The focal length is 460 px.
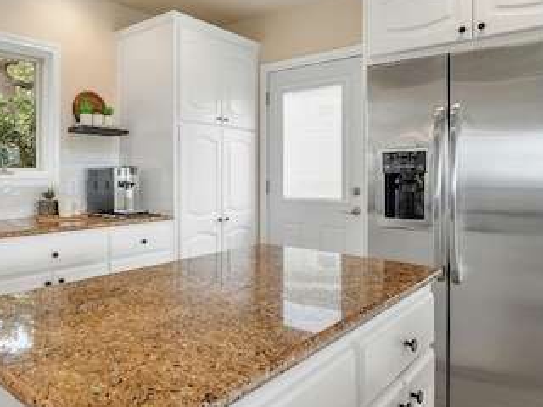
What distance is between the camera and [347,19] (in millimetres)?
3351

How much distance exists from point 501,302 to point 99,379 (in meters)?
2.10

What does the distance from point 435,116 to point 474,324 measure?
1.00 metres

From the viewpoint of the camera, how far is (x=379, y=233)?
2614 mm

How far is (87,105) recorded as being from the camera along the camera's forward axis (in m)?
2.96

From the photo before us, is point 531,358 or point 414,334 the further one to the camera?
point 531,358

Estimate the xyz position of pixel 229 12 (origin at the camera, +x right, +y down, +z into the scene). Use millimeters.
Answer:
(-354, -1549, 3644)

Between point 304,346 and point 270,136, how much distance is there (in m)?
2.97

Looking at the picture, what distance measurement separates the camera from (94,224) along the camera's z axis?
2.52m

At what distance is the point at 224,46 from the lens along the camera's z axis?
335cm

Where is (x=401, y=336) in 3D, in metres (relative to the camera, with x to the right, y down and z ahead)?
(0.32, 0.35, 1.32)

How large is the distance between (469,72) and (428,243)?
0.84 m

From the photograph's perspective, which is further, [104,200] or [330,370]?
[104,200]

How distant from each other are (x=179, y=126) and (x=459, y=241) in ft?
5.72

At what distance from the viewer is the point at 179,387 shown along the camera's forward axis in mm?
672

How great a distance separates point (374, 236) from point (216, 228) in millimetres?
1194

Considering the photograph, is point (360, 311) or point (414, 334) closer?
point (360, 311)

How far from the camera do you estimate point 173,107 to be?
9.73ft

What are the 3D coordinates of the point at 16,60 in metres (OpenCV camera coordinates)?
(-1.69, -0.95, 2.74)

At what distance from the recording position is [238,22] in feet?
12.7

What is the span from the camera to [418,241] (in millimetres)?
2508

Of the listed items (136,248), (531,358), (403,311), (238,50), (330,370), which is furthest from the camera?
(238,50)

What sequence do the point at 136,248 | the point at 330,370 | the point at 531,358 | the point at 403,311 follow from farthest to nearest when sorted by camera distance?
the point at 136,248 > the point at 531,358 > the point at 403,311 > the point at 330,370
